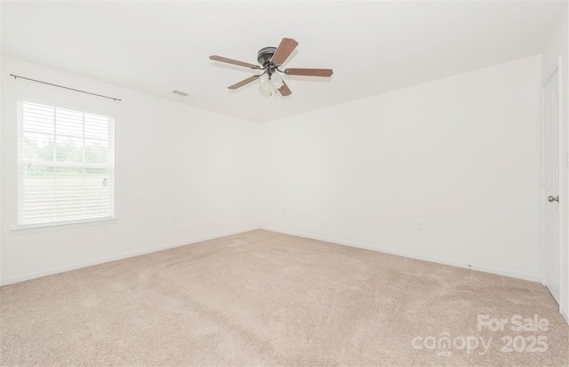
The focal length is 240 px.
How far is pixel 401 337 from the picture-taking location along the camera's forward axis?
72.0 inches

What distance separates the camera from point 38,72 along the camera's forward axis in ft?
9.77

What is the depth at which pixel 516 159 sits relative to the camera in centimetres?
290

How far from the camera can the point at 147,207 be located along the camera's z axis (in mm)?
3984

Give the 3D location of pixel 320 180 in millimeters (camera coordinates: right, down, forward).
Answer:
(711, -53, 4766)

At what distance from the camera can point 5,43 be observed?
250cm

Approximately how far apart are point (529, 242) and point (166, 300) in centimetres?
409

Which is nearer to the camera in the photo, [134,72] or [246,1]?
[246,1]

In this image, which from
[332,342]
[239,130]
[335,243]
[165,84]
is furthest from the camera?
[239,130]

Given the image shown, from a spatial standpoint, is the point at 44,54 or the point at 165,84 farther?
the point at 165,84

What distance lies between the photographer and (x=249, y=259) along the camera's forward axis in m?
3.65

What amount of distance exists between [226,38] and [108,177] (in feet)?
8.92

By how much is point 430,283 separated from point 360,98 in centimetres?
299

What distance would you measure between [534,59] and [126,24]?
4365 millimetres

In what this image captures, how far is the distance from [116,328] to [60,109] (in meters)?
2.91

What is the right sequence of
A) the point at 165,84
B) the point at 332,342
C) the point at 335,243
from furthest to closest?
the point at 335,243 > the point at 165,84 > the point at 332,342

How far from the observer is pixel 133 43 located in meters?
2.49

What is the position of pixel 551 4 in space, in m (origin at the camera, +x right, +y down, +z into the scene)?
(2.19, -1.47, 1.98)

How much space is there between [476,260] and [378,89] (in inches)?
108

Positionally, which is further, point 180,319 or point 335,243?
point 335,243

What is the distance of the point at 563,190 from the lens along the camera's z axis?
209 centimetres

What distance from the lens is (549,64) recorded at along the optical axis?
2.44m

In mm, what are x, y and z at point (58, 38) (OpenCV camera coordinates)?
(-2270, -1454, 2420)
